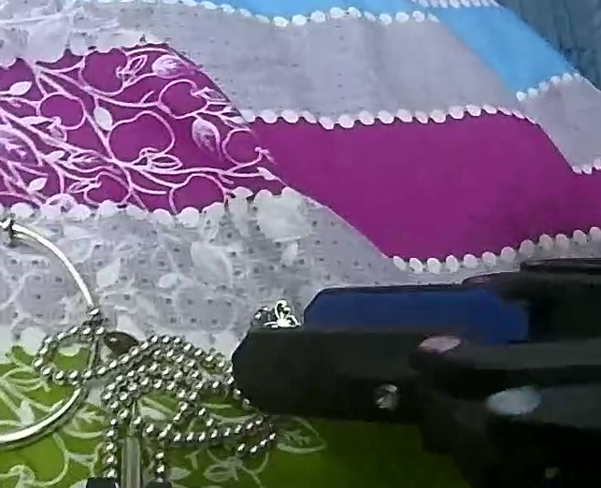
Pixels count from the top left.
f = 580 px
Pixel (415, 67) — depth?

About 25.7 cm.

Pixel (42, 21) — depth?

About 17.7 cm.

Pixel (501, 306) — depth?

About 13.5 cm.

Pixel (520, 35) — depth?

About 33.2 cm.

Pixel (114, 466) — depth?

About 12.0 cm.

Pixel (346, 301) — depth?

About 15.2 cm.

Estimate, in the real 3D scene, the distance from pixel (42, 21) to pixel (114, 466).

Best guess: 15.0 cm.

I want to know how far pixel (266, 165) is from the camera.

It's roughly 17.5 cm from the lens.

